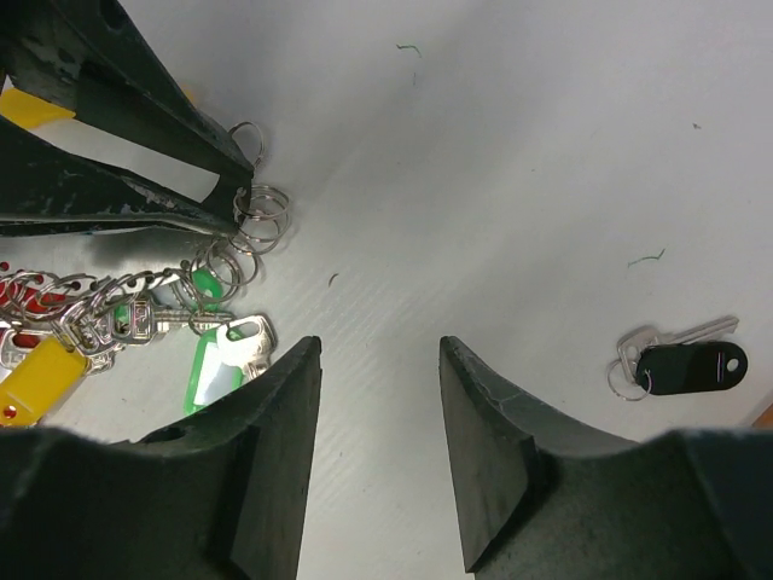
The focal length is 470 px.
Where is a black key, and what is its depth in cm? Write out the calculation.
Location: (702, 367)
Edge pixels: (637, 372), (747, 364)
Apparent size = sqrt((747 - 637)^2 + (372 - 364)^2) = 110 px
Physical size ≈ 4.8 cm
Distance from the camera = focal length * physical size / apparent size = 470 * 4.8 / 110 = 20.5 cm
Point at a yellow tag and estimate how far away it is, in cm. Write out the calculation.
Location: (50, 371)
Edge pixels: (18, 366), (54, 403)
Apparent size = sqrt((54 - 18)^2 + (403 - 366)^2) = 52 px
Physical size ≈ 2.2 cm
Distance from the camera = focal length * physical size / apparent size = 470 * 2.2 / 52 = 19.9 cm
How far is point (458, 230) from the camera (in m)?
0.20
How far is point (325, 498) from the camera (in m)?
0.22
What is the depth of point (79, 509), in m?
0.04
